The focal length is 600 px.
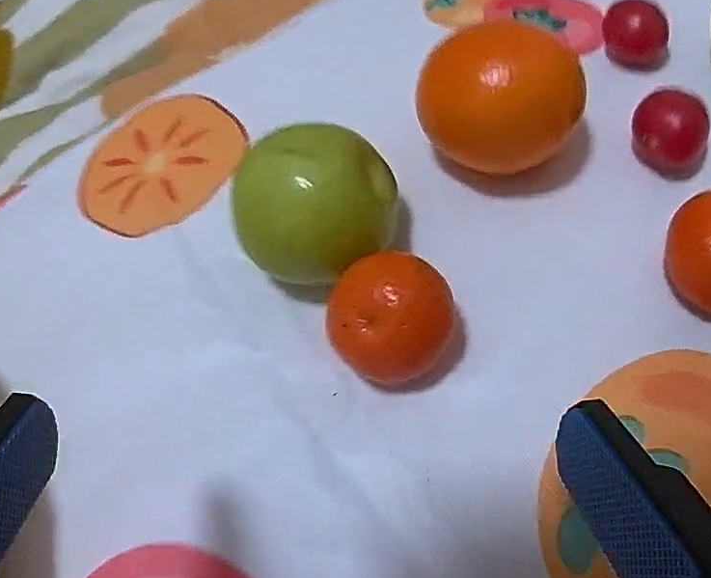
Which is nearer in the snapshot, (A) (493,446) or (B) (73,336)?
(A) (493,446)

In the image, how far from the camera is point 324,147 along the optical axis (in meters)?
0.173

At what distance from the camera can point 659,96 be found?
0.189m

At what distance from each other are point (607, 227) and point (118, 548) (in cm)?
19.3

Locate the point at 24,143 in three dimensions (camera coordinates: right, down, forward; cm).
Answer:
(-36.9, -15.8, 57.5)

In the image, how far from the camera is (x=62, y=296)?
8.67 inches

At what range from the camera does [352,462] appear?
6.59 inches

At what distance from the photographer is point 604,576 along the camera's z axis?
136 mm

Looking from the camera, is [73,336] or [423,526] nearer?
[423,526]

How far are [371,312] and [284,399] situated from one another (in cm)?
4.4

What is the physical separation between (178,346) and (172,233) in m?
0.052

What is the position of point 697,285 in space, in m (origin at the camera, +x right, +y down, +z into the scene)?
(0.103, 0.001, 0.158)

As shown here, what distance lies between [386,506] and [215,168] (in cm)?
15.4

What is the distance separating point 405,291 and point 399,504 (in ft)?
0.196

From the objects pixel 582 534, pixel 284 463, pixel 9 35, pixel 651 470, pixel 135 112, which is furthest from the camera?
pixel 9 35

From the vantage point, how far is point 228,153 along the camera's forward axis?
0.245 metres

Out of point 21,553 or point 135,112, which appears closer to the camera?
point 21,553

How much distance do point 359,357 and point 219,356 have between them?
0.180 feet

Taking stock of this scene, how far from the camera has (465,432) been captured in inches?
6.56

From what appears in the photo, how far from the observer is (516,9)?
0.869 ft

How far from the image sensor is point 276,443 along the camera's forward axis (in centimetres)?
17.4

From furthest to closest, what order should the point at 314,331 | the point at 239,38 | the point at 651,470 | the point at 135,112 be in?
the point at 239,38
the point at 135,112
the point at 314,331
the point at 651,470

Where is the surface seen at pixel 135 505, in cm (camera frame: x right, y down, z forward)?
(-6.8, 7.0, 17.0)
